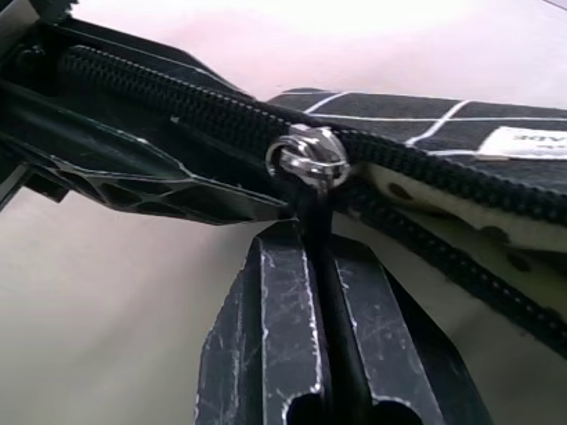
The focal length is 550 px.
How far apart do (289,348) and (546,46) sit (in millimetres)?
189

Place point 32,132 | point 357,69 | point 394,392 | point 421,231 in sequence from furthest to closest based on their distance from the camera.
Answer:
1. point 357,69
2. point 32,132
3. point 421,231
4. point 394,392

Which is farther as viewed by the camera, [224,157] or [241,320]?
[224,157]

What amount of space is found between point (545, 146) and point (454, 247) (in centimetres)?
2.7

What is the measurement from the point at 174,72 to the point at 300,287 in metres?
0.060

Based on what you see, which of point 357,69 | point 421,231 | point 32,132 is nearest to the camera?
point 421,231

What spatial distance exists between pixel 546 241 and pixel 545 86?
140 mm

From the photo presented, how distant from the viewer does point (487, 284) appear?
7.8 cm

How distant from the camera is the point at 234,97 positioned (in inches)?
3.50

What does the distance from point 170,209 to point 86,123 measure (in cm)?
2.5

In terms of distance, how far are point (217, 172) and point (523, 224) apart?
4.8 centimetres

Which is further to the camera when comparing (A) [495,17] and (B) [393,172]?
(A) [495,17]

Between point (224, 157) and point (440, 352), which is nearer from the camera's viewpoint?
point (440, 352)

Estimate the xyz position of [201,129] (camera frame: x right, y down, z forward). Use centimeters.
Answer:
(-1.4, -1.4, 9.4)

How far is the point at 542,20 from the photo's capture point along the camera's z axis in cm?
21.2

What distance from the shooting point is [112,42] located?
119 millimetres

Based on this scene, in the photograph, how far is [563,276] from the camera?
78 mm

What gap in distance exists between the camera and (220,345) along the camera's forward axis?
6.5 centimetres

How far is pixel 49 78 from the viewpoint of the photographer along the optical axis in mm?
118

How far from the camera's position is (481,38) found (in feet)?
0.698

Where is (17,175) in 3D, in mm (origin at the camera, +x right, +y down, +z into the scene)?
(-64, -9, 128)

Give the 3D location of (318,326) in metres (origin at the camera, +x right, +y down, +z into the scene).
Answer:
(0.004, 0.013, 0.065)

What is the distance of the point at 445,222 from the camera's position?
81 mm
